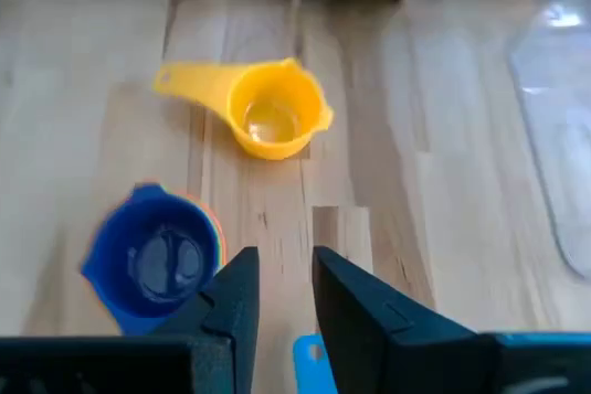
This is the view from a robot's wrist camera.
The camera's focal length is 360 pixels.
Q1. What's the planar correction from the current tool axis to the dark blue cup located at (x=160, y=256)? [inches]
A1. 3.1 inches left and 2.8 inches down

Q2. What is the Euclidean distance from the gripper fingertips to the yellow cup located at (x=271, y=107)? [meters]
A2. Roughly 0.214 meters

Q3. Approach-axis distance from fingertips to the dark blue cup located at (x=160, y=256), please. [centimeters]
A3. Roughly 12.9 centimeters

